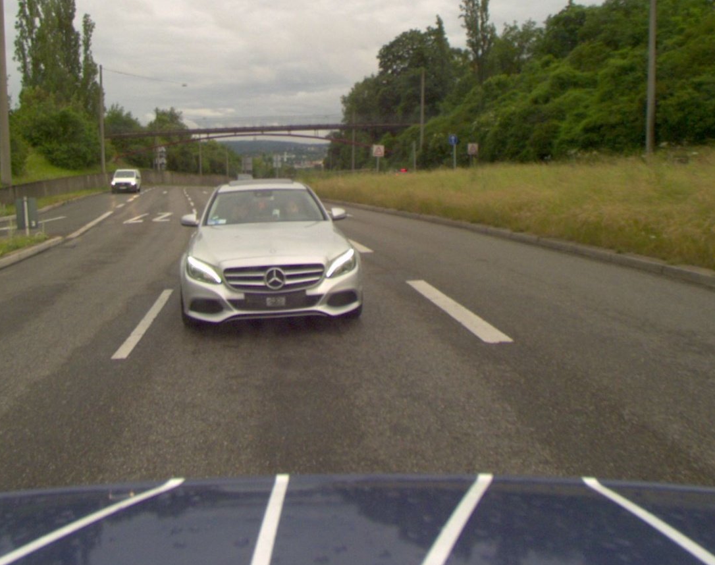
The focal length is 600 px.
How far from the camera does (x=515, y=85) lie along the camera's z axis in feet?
197

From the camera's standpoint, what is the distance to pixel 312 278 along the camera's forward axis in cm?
555

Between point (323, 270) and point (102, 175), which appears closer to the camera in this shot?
point (323, 270)

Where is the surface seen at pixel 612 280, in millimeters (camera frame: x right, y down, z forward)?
(3430, -106, 8911)

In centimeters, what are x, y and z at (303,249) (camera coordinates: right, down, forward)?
(-59, -35, 613)

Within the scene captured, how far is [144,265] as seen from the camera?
10821 millimetres

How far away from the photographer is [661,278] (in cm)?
854

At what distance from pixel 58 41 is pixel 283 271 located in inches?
2893

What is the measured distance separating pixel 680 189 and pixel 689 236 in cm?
272

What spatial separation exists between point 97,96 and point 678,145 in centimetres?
5840

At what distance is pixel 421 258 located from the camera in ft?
36.7

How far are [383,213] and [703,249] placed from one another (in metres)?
13.9

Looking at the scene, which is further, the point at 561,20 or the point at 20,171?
the point at 561,20

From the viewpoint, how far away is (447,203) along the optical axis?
53.6 feet

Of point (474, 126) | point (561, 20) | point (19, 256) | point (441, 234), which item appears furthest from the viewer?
point (561, 20)

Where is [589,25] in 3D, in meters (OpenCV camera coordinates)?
(24.33, -27.48, 63.51)

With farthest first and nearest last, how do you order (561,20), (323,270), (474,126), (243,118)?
(243,118), (561,20), (474,126), (323,270)

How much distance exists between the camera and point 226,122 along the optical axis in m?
70.5

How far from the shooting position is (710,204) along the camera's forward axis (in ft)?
31.5

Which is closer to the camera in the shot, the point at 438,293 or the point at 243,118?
the point at 438,293

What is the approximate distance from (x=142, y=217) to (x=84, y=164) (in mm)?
30992

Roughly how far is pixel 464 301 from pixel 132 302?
4223mm

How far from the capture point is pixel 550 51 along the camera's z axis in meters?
68.7
